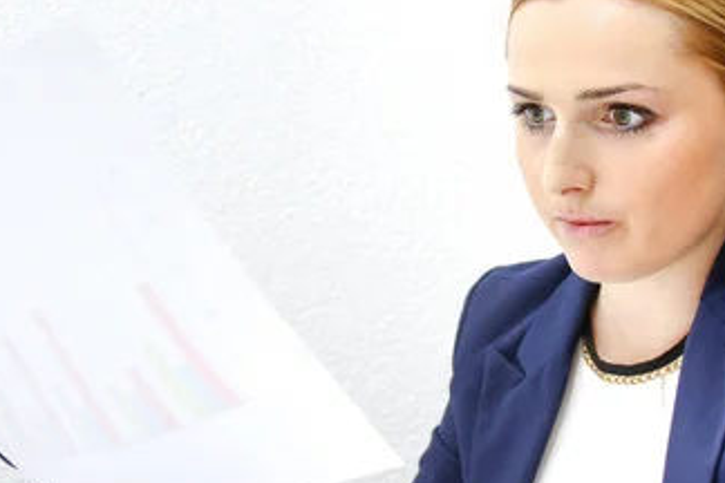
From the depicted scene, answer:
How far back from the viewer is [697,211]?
113 cm

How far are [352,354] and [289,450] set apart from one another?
1.06 metres

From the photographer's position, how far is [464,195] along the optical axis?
1.72m

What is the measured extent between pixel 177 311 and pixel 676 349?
699 mm

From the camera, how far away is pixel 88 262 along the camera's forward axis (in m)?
0.57

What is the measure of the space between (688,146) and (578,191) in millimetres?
87

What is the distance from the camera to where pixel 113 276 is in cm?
57

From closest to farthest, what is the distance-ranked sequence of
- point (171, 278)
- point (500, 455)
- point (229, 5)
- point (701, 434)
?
point (171, 278) → point (701, 434) → point (500, 455) → point (229, 5)

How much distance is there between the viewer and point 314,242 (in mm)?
1653

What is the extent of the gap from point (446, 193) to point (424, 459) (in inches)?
15.1

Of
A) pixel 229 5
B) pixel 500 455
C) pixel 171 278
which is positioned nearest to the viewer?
pixel 171 278

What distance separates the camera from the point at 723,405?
41.2 inches

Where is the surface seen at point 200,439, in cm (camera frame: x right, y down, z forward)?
(-6, 8, 60)

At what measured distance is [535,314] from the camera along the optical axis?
1.33 metres

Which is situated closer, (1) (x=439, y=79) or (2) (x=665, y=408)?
(2) (x=665, y=408)

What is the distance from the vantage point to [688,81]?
1.11 m

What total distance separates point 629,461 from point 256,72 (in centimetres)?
67

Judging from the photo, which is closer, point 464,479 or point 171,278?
point 171,278

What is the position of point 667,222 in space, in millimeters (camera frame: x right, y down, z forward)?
(227, -14, 1115)

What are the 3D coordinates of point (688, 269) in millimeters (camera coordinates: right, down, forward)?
(257, 22, 1185)

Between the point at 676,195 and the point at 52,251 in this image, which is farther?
the point at 676,195

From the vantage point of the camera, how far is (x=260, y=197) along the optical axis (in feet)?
5.37

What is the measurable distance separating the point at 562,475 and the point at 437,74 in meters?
0.63
